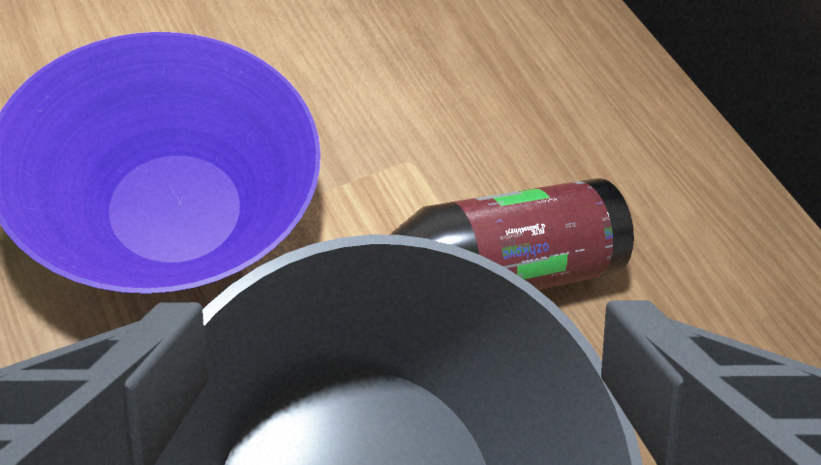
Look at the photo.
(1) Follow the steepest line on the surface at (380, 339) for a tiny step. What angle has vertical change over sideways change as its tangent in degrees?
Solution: Roughly 80 deg
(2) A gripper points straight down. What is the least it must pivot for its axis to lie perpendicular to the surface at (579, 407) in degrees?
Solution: Roughly 88 deg
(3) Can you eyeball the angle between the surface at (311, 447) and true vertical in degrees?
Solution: Roughly 90 deg
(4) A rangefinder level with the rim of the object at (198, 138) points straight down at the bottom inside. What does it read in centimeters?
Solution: Roughly 6 centimeters
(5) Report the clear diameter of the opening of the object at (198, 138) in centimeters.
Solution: Roughly 17 centimeters
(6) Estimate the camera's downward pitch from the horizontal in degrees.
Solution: Roughly 59 deg
